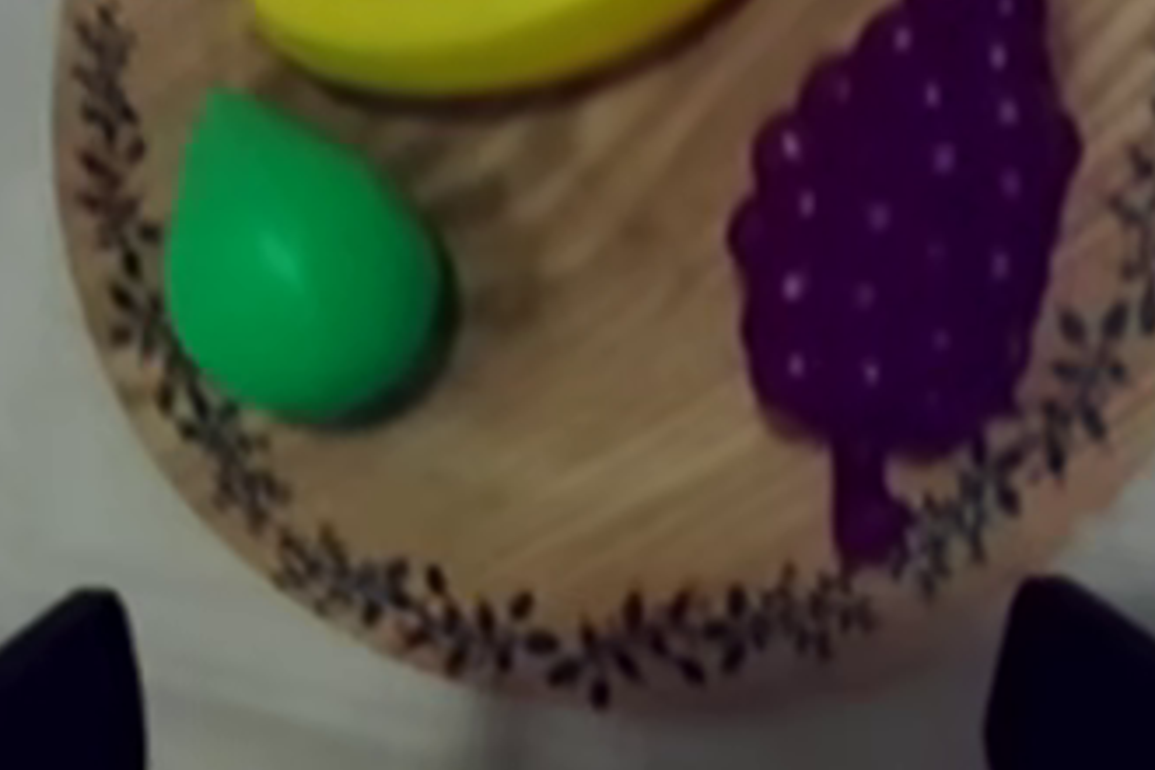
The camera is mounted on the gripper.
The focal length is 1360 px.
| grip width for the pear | 2.6 inches |
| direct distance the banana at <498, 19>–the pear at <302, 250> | 2.7 inches |
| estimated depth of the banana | 11.9 inches |
